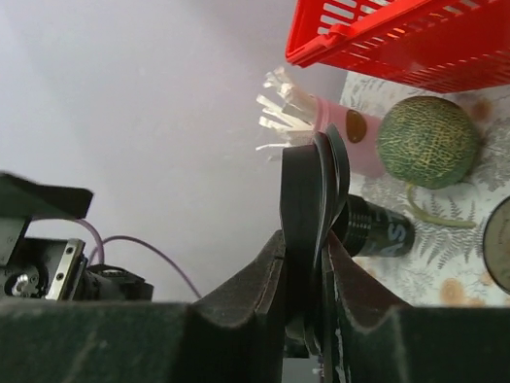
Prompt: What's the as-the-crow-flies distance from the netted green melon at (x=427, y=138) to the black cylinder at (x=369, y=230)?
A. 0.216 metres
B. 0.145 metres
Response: B

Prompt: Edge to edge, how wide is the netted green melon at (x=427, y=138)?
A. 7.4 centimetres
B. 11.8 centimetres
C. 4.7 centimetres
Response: B

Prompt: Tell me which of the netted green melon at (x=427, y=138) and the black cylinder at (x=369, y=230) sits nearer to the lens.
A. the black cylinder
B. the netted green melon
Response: B

